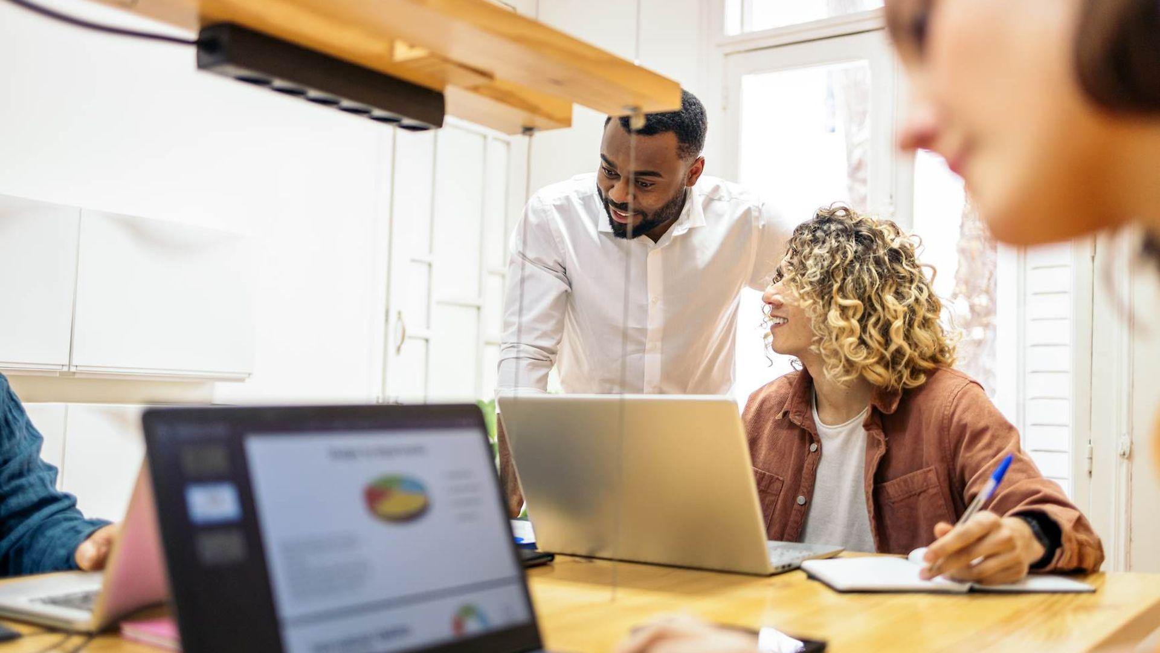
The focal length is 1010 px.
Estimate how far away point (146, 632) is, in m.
0.832
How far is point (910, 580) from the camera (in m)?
1.219
